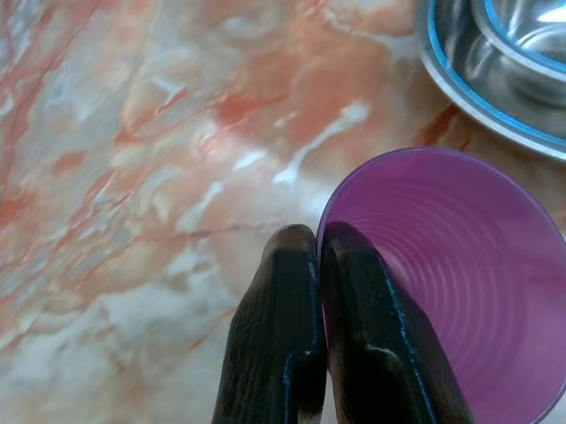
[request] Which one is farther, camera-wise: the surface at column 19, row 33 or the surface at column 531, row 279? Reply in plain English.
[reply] The surface at column 19, row 33 is further.
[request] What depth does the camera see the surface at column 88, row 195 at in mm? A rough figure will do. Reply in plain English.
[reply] I'd estimate 243 millimeters.
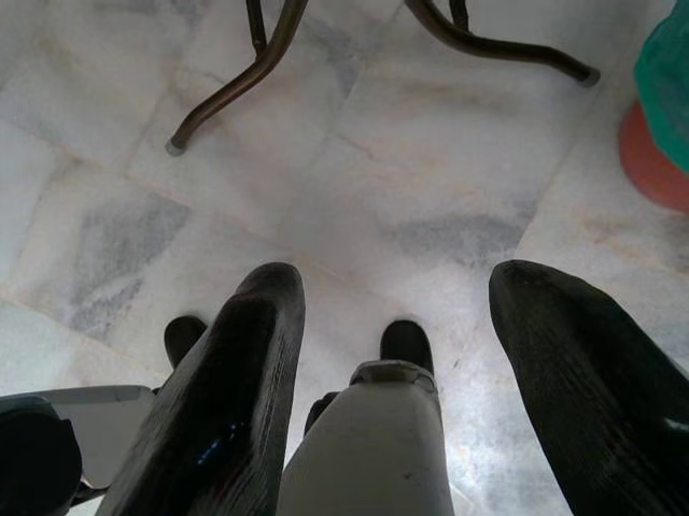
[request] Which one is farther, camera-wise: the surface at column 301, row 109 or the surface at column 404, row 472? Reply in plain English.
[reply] The surface at column 301, row 109 is further.
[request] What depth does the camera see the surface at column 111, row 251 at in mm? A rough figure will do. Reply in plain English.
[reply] I'd estimate 688 millimeters.
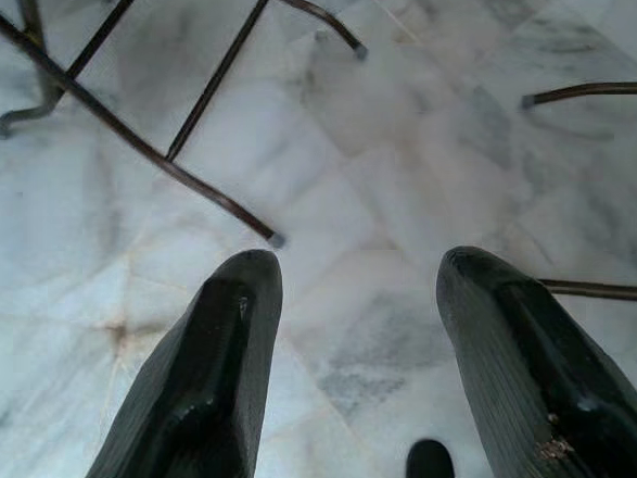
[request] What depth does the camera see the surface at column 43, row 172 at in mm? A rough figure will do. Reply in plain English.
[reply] I'd estimate 880 millimeters.
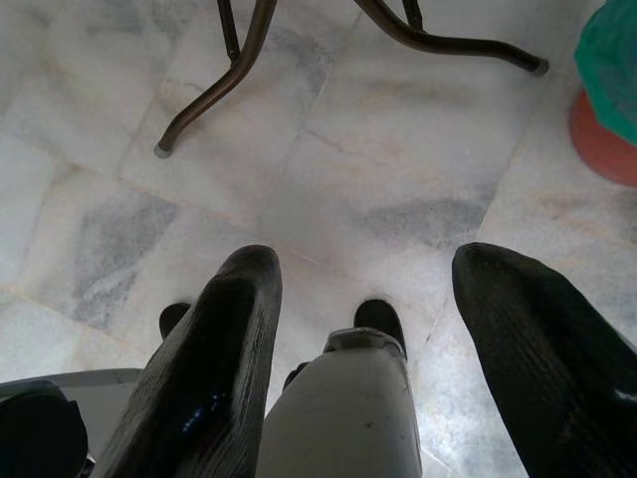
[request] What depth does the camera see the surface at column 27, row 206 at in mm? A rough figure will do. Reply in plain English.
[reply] I'd estimate 732 millimeters.
